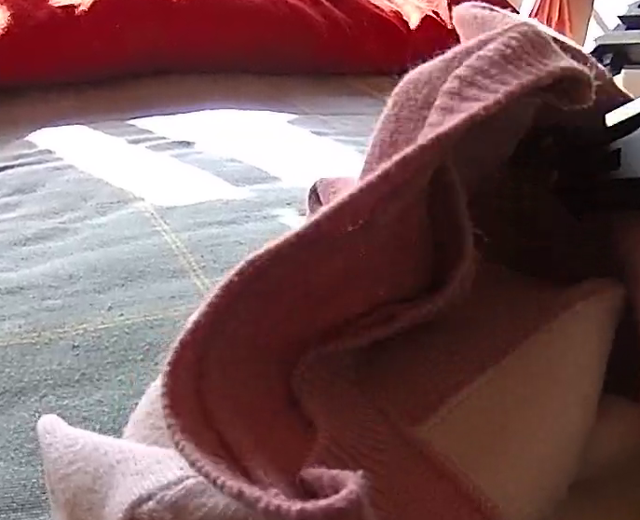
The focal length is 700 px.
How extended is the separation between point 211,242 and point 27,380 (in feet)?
0.520

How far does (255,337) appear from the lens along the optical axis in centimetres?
13.6

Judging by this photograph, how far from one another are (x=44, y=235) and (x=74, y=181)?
3.72 inches

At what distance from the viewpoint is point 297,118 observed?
0.688 metres

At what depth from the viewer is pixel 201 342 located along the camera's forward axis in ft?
0.437

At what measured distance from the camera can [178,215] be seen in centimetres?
44.7

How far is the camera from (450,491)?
12.6 cm

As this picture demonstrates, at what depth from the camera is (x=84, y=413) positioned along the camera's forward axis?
267 millimetres

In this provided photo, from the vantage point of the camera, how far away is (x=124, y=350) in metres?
0.306

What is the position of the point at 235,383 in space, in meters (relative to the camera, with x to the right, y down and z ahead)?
(-0.016, 0.024, 0.132)

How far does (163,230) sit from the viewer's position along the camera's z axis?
1.394 ft

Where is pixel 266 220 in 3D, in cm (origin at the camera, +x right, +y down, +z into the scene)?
(-3.4, -2.6, 45.0)

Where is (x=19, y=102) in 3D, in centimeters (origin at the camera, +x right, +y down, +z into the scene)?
(-31.0, -17.7, 67.5)

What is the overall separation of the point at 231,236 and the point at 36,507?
0.231 metres

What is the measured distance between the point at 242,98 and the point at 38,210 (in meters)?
0.347

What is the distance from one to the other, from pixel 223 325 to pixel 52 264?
27.5cm

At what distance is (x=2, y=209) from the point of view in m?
0.443
